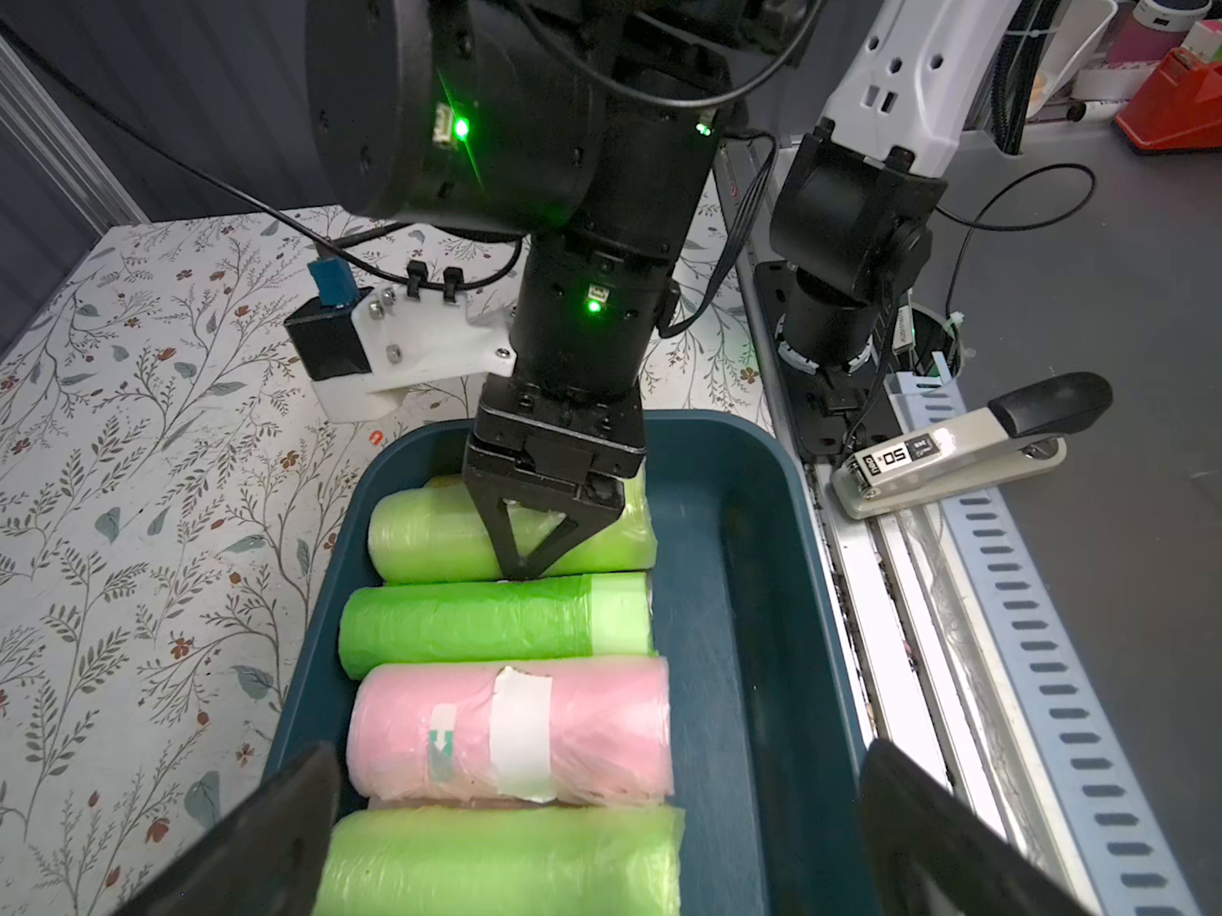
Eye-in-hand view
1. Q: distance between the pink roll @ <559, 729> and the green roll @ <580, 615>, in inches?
1.9
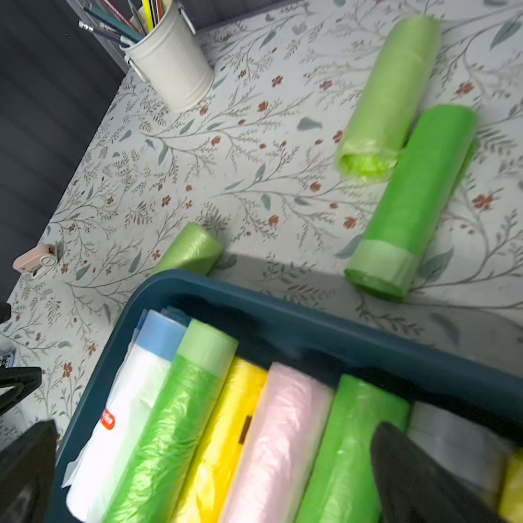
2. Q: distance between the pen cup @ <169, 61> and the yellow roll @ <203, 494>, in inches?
18.5
